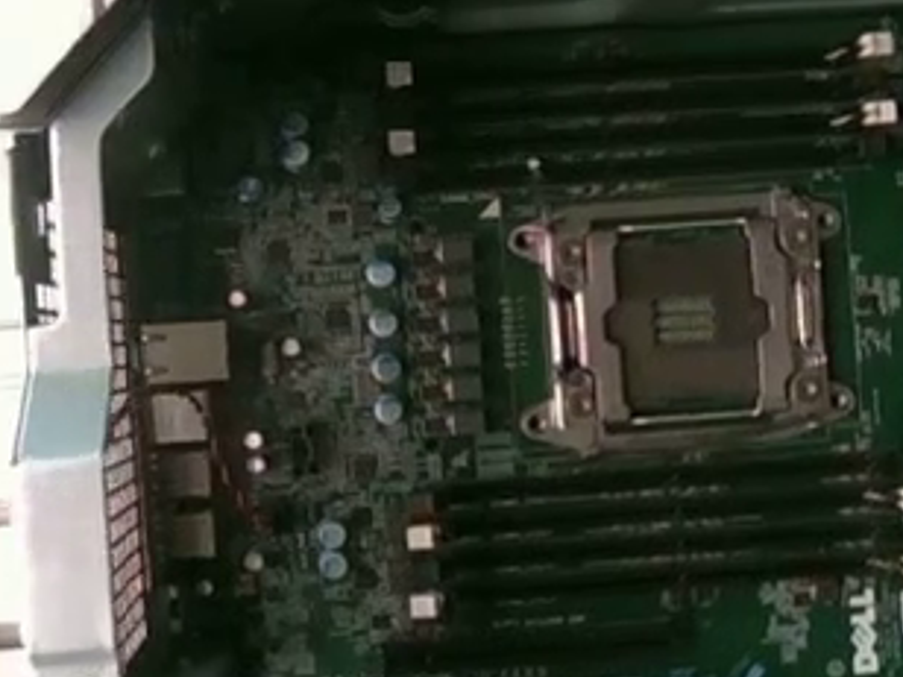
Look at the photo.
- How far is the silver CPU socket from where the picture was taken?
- 35.2 cm
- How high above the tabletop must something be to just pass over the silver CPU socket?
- 1.5 cm
